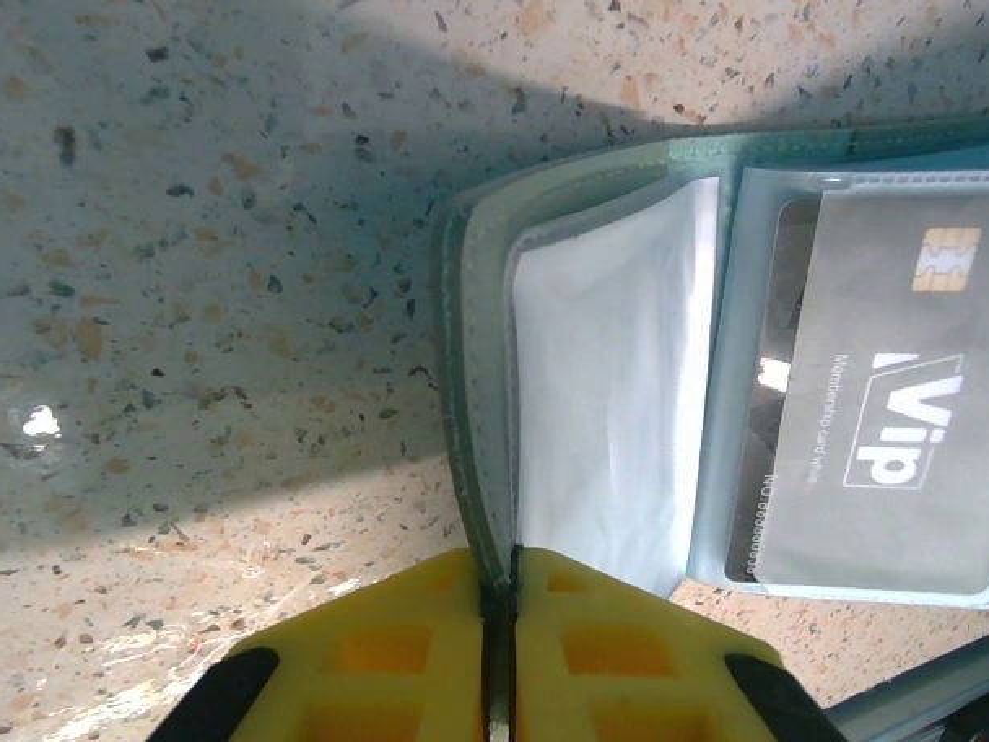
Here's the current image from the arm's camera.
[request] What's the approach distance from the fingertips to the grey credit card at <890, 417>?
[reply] Looks like 44 mm.
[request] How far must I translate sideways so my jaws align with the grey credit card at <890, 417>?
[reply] It comes to 81 mm right.
